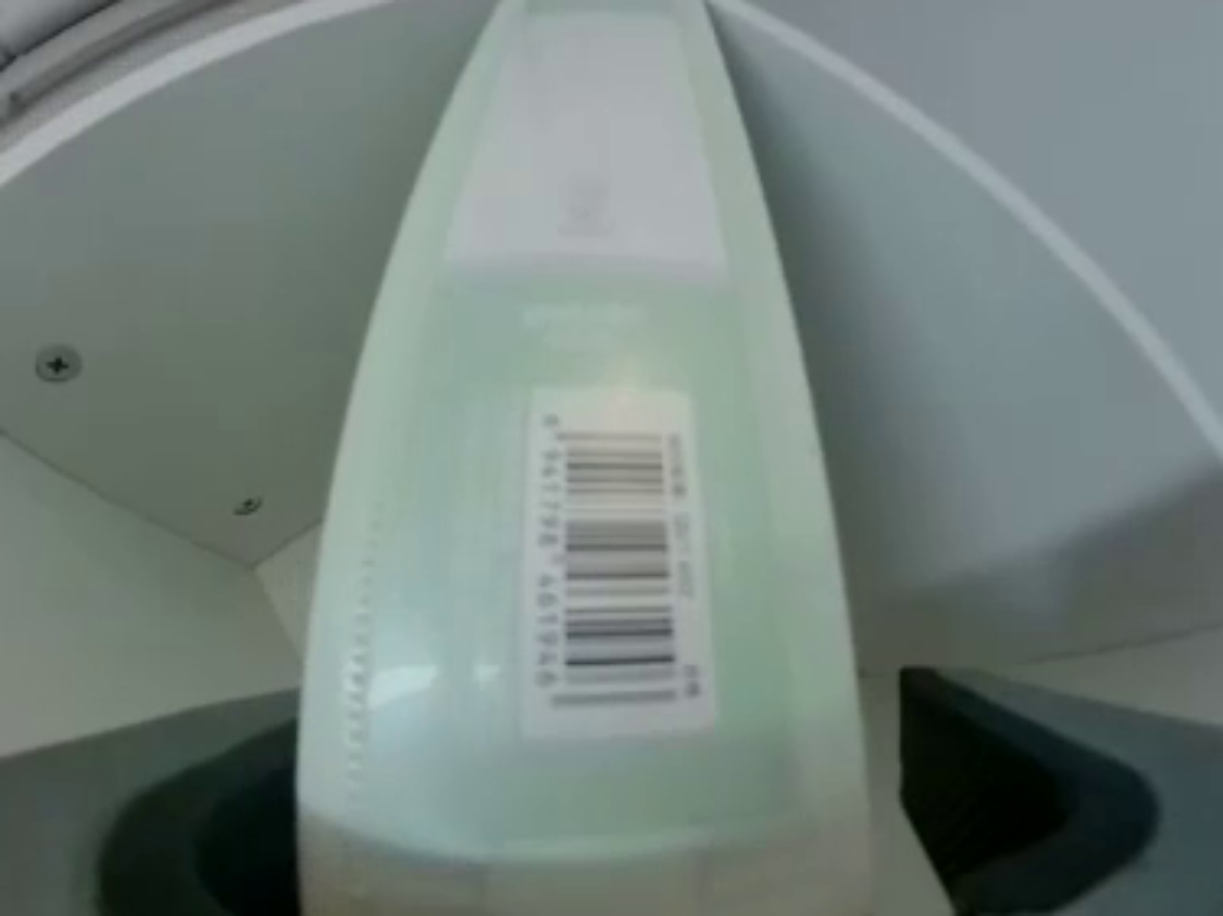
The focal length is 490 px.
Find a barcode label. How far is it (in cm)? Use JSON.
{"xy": [644, 679], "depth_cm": 5.0}
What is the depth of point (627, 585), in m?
0.05
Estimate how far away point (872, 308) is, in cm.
15.6
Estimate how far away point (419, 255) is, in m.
0.06
